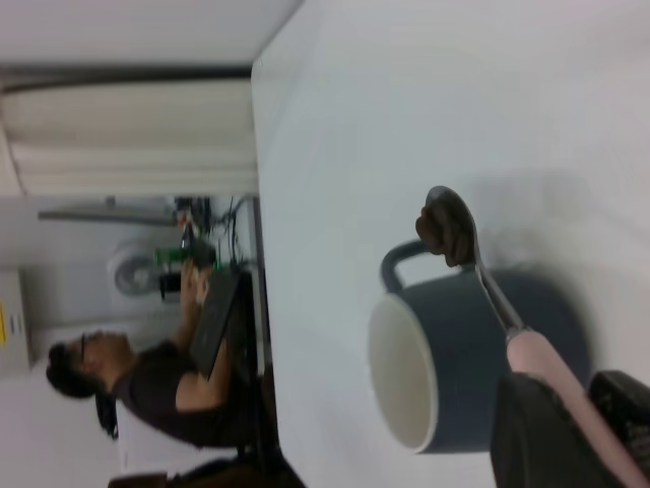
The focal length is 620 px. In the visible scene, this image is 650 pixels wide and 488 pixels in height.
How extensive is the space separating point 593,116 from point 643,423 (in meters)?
0.210

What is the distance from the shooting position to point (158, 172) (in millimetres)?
882

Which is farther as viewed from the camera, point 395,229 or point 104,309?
point 104,309

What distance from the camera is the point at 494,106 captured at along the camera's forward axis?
35.2 cm

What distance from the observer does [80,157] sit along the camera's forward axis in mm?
855

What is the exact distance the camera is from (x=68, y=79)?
34.02 inches

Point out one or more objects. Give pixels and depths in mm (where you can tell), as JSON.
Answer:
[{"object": "spoon", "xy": [477, 272]}, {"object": "grey cup", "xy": [462, 356], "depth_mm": 268}]

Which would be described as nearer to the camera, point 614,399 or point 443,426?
point 614,399

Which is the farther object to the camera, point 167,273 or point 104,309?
point 104,309

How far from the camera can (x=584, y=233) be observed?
0.967ft

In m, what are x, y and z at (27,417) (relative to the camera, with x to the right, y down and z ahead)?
(-1.194, 0.687, 2.555)

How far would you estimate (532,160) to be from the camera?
325 millimetres

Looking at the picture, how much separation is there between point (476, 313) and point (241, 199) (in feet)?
3.667

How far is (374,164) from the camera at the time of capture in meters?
0.513

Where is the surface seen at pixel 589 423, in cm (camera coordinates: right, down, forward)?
(5.1, 3.3, 11.8)

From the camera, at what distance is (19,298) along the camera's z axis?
8.203 ft

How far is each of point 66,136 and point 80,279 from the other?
186.2 centimetres

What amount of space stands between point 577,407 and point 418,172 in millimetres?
334
